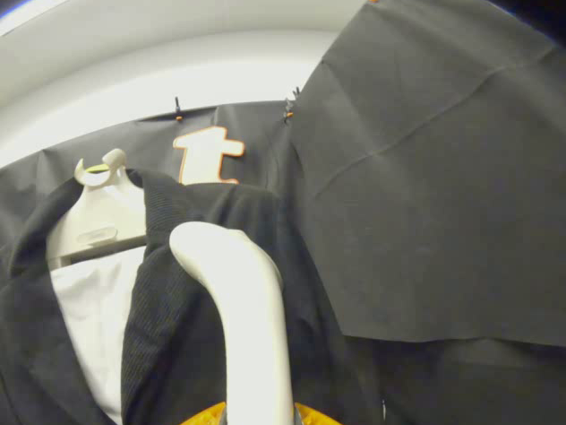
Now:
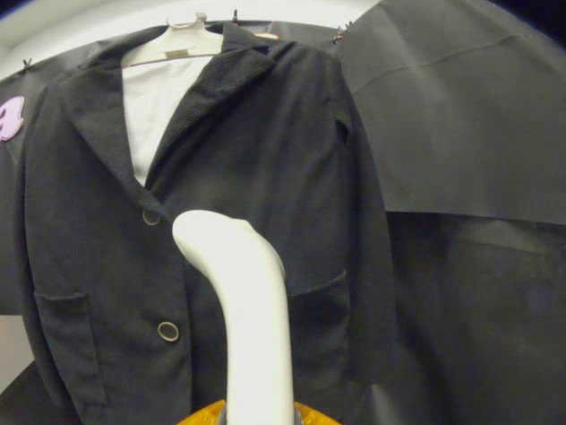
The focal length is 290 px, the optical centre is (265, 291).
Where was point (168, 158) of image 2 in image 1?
[130, 400]
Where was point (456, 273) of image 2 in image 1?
[446, 391]
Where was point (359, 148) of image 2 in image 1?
[325, 332]
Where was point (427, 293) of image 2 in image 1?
[422, 406]
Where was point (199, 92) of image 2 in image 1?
[132, 322]
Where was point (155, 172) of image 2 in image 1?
[123, 413]
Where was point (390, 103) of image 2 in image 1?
[352, 207]
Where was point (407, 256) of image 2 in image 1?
[397, 373]
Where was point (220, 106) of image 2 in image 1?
[161, 335]
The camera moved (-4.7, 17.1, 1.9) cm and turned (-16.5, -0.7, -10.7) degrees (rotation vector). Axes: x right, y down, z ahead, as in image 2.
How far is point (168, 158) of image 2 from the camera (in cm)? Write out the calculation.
Same point in image 1: (130, 400)
Lens distortion: too large to triangulate
Depth by eye ≈ 24.1 cm
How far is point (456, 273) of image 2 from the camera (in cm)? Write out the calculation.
Same point in image 1: (446, 391)
Lens distortion: too large to triangulate
Depth by eye ≈ 42.9 cm
